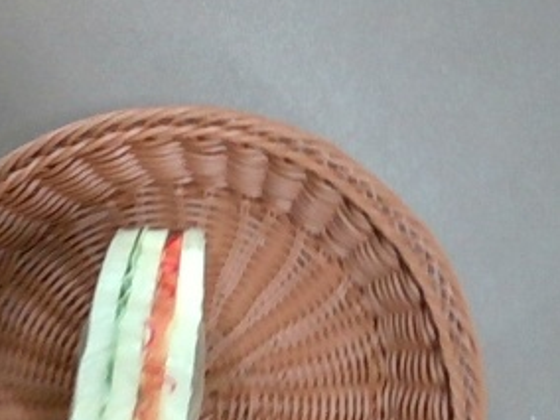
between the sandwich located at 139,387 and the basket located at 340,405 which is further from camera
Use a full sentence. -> Of the sandwich located at 139,387 and the basket located at 340,405, the camera is farther from the basket.
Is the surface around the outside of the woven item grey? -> Yes, the surface around it is grey.
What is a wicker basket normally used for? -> Holding or carrying things.
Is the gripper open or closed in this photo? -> The gripper can't be seen in this photo, so there's no way to tell.
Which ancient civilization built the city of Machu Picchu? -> The Inca civilization built Machu Picchu.
